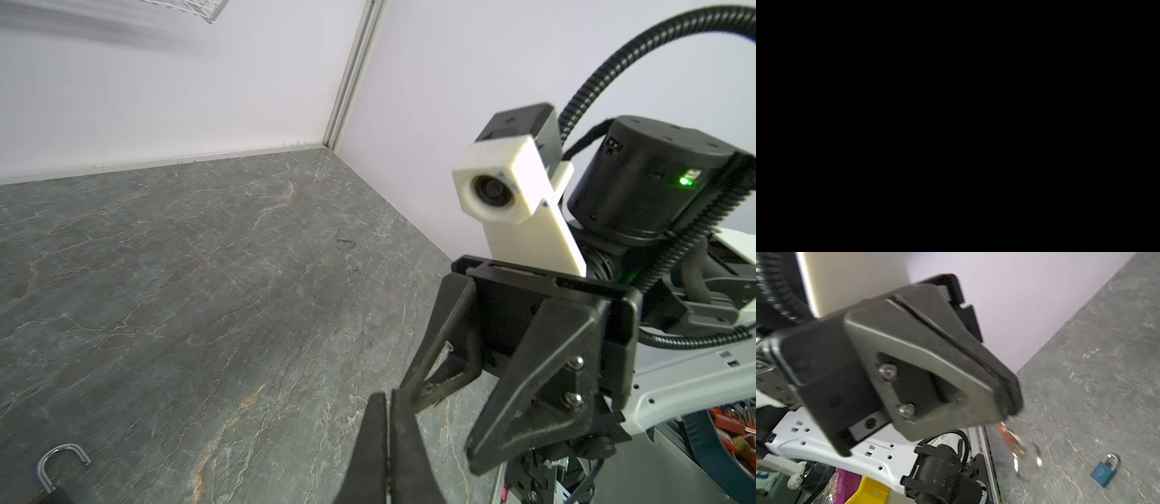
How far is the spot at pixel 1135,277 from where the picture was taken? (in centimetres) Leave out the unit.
50.9

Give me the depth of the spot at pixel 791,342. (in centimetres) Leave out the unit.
13.0

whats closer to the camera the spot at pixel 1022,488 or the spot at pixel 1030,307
spot at pixel 1022,488

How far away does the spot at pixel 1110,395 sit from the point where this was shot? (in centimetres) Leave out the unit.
39.7

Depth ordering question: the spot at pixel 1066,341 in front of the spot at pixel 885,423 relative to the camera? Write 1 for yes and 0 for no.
0

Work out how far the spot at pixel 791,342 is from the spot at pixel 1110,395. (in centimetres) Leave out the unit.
41.4

